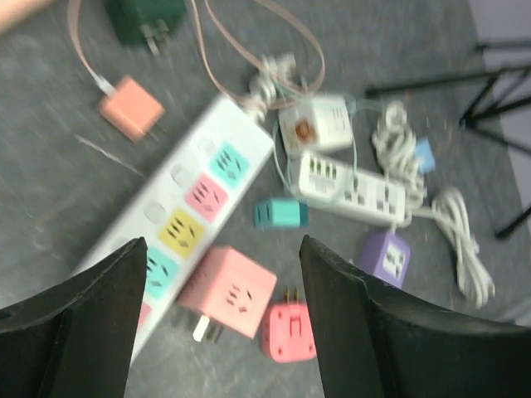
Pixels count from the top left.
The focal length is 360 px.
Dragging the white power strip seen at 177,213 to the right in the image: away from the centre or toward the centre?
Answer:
toward the centre
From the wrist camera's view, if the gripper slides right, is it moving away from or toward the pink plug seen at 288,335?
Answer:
toward
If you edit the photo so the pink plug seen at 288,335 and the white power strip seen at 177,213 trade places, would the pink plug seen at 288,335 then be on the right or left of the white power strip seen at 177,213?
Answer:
left
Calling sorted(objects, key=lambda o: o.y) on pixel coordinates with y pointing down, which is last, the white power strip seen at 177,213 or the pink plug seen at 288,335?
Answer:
the pink plug
